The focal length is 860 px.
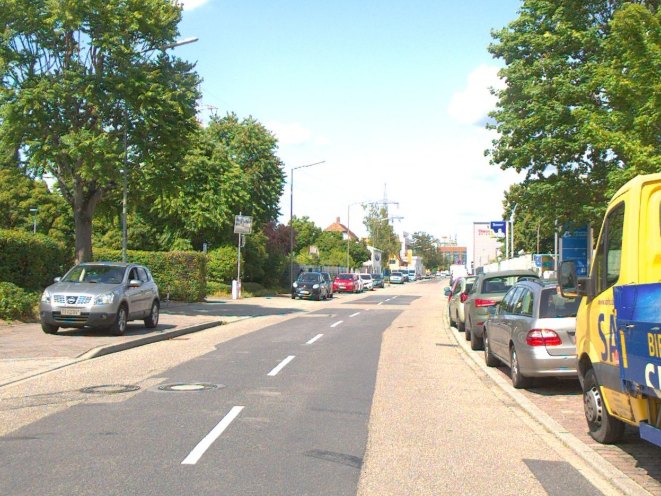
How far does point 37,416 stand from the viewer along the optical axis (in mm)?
9357

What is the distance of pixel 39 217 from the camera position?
49786 millimetres

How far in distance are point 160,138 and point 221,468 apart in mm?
22958

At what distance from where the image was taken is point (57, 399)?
419 inches

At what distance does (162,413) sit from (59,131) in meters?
20.4

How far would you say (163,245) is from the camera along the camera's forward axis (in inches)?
1907

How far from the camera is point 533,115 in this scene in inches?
1193

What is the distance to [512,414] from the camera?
9905 millimetres

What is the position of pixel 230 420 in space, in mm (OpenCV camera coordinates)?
(-1051, 1727, 8966)

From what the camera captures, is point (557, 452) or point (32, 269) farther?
point (32, 269)

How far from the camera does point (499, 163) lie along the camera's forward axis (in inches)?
1124

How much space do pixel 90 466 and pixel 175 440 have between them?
117 cm

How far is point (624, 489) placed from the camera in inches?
253

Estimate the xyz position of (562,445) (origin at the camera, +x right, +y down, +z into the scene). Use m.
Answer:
(2.23, 1.81, 8.16)

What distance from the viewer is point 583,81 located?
26.1 metres

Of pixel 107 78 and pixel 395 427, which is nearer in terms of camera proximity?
pixel 395 427

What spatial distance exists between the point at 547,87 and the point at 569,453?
20.5 metres

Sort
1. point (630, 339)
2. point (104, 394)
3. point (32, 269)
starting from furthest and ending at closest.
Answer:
point (32, 269) → point (104, 394) → point (630, 339)

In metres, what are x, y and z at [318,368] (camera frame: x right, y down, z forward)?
(-0.20, 1.88, 14.01)

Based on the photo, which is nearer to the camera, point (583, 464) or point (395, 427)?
point (583, 464)

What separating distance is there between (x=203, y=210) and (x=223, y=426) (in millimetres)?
40201

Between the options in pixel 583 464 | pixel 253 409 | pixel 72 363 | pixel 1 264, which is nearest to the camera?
pixel 583 464

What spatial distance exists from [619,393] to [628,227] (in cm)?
148
